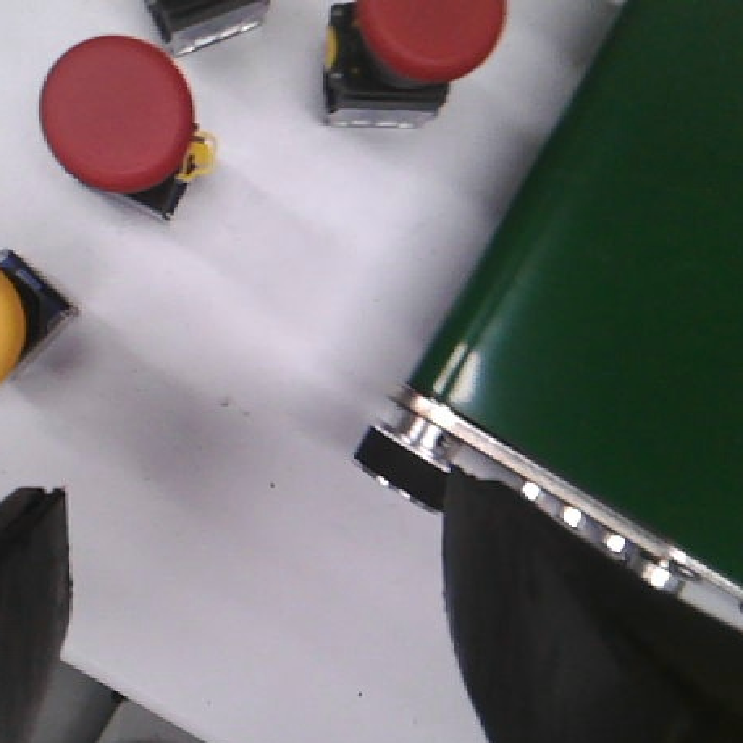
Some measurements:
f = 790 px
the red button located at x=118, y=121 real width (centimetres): 4
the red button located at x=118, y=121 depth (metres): 0.20
